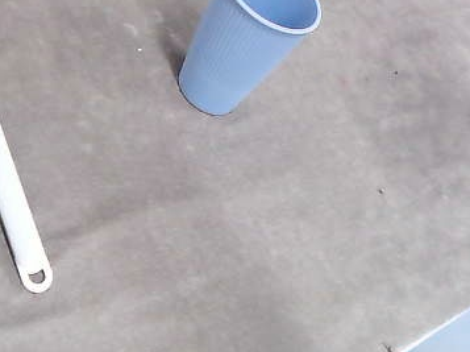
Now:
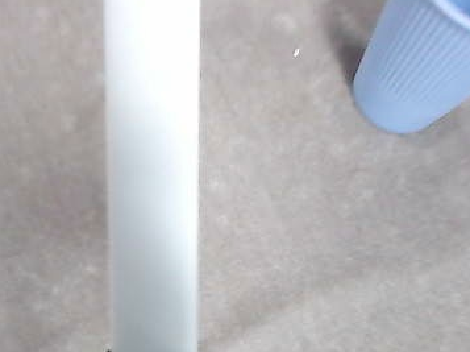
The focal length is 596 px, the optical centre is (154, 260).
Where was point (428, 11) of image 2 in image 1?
[231, 8]
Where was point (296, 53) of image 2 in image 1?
[139, 50]
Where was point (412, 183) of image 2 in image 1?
[220, 146]
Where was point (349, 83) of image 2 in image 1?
[176, 76]
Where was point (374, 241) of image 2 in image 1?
[195, 178]
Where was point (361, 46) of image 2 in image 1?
[183, 53]
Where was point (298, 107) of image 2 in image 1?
[141, 84]
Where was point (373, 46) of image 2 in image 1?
[193, 45]
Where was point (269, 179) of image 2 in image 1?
[121, 127]
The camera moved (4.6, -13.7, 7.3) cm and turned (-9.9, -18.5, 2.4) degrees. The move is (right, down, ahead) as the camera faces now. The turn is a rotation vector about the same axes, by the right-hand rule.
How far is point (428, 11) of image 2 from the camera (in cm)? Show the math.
In image 1: (231, 8)
Lens distortion: small
With the camera's turn undone = (231, 8) rotated by (9.9, 18.5, -2.4) degrees = (447, -169)
Parallax in y = -169 - 11 = -180 px
Pixels from centre = -169 - 260 = -429 px
Depth = (focal length · move down - pixels from centre · move ahead) / parallax = (596 · (-13.7) - (-429) · 7.3) / (-180) = (-8165.2 - (-3131.7)) / (-180) = -5033.5 / (-180) = 28.0 cm
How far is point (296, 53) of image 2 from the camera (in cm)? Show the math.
In image 1: (139, 50)
Lens distortion: small
With the camera's turn undone = (139, 50) rotated by (9.9, 18.5, -2.4) degrees = (332, -92)
Parallax in y = -92 - 53 = -145 px
Pixels from centre = -92 - 260 = -352 px
Depth = (focal length · move down - pixels from centre · move ahead) / parallax = (596 · (-13.7) - (-352) · 7.3) / (-145) = (-8165.2 - (-2569.6)) / (-145) = -5595.6 / (-145) = 38.6 cm
